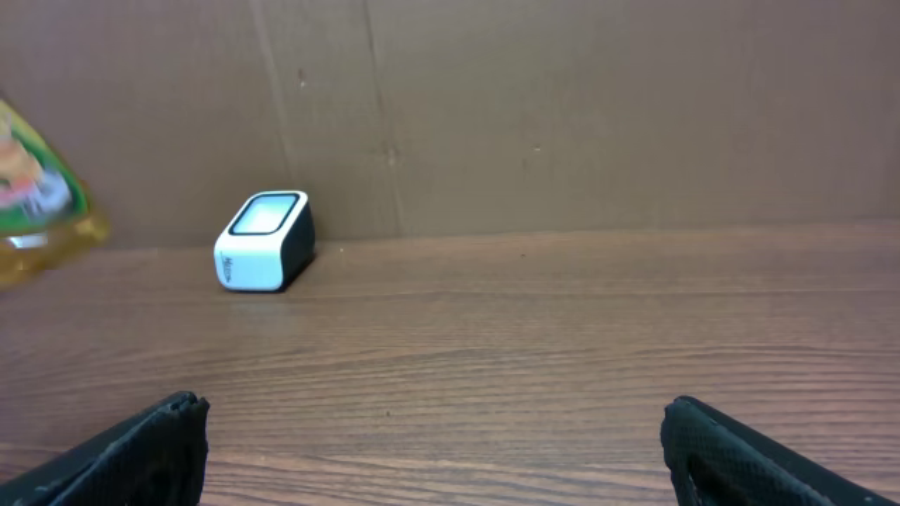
| end effector to the yellow bottle axial | 148mm |
| left or right the yellow bottle | left |
